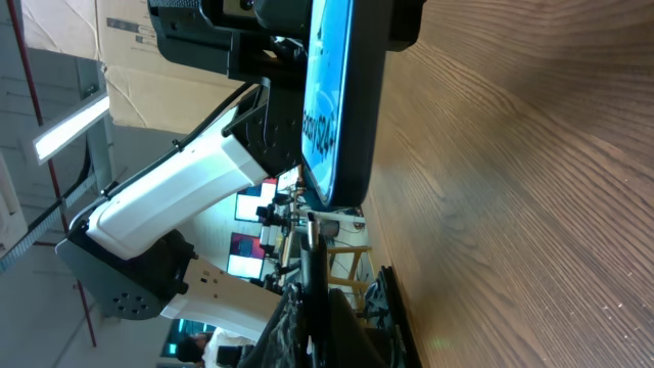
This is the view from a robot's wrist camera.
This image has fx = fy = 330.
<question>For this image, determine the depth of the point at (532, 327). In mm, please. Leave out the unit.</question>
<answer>295</answer>
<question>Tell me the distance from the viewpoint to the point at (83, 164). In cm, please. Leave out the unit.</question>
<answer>361.7</answer>
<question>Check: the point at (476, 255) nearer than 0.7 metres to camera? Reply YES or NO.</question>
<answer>YES</answer>
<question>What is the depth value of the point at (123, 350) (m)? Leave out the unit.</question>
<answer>4.001</answer>
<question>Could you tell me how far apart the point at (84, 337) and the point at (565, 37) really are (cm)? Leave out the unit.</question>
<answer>500.7</answer>
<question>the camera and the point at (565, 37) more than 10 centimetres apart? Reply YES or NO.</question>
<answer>YES</answer>
